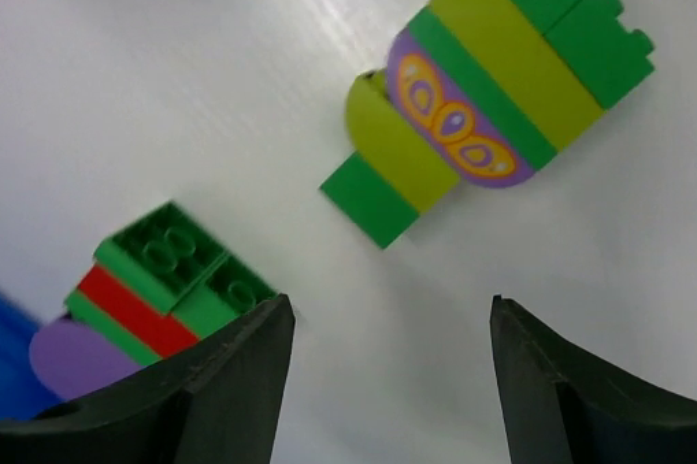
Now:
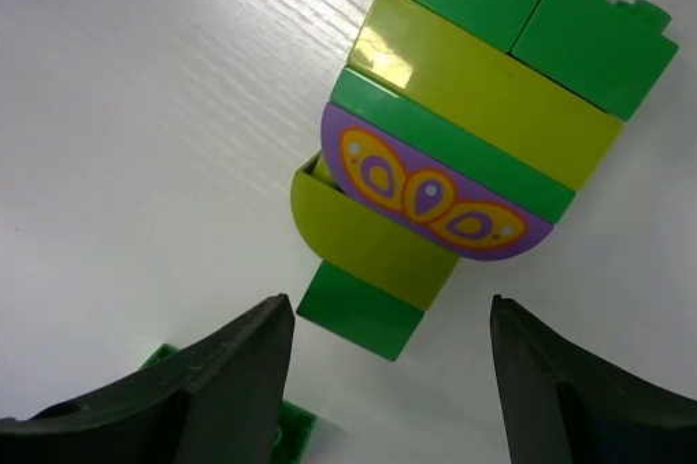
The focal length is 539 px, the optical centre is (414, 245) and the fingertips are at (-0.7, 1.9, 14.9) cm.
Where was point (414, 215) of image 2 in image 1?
[437, 135]
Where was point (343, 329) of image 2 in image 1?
[351, 208]
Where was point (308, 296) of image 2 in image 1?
[334, 175]
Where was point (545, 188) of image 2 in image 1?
[538, 142]
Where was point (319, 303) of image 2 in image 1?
[341, 182]
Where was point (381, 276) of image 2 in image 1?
[396, 175]
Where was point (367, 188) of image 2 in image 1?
[410, 103]
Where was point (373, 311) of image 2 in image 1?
[380, 201]
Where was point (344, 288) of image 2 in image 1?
[364, 176]
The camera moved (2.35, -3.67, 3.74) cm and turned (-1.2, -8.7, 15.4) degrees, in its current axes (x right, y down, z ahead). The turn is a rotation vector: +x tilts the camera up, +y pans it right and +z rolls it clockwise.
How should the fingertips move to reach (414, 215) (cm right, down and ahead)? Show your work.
Same point in image 1: (437, 135)
Lens distortion: small
Corrected for the turn = (437, 135) rotated by (1.2, 8.7, -15.4) degrees = (487, 108)
Parallax in y = 108 - 215 = -107 px
Pixels from centre = 108 - 245 = -137 px
Depth = (focal length × move down - pixels from centre × move ahead) / parallax = (539 × (-3.67) - (-137) × 3.74) / (-107) = (-1978.13 - (-512.38)) / (-107) = -1465.75 / (-107) = 13.7 cm
Right of the camera = (x - centre x) × depth / focal length = (414 - 414) × 13.7 / 539 = 0.0 cm
Down from the camera = (y - centre y) × depth / focal length = (215 - 245) × 13.7 / 539 = -0.8 cm
Offset = (right, down, depth) - fingertips = (0.0, -0.8, 13.7) - (-0.7, 1.9, 14.9) = (0.7, -2.7, -1.2) cm
Between the fingers? no
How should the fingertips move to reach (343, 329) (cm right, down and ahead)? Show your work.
Same point in image 1: (351, 208)
Lens distortion: small
Corrected for the turn = (351, 208) rotated by (1.2, 8.7, -15.4) degrees = (423, 204)
Parallax in y = 204 - 329 = -125 px
Pixels from centre = 204 - 245 = -41 px
Depth = (focal length × move down - pixels from centre × move ahead) / parallax = (539 × (-3.67) - (-41) × 3.74) / (-125) = (-1978.13 - (-153.34)) / (-125) = -1824.79 / (-125) = 14.6 cm
Right of the camera = (x - centre x) × depth / focal length = (343 - 414) × 14.6 / 539 = -1.9 cm
Down from the camera = (y - centre y) × depth / focal length = (329 - 245) × 14.6 / 539 = 2.3 cm
Offset = (right, down, depth) - fingertips = (-1.9, 2.3, 14.6) - (-0.7, 1.9, 14.9) = (-1.2, 0.4, -0.3) cm
Between the fingers? yes
